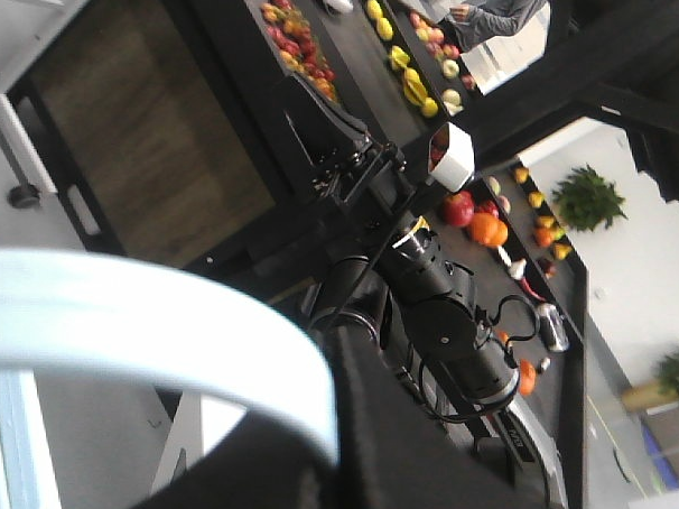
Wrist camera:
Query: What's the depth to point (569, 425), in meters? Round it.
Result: Estimated at 1.64 m.
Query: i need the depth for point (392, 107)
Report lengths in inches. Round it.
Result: I'd say 70 in.
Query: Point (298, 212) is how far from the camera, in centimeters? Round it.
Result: Its depth is about 102 cm.
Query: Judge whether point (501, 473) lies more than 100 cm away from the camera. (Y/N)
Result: N
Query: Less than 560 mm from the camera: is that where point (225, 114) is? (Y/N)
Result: N
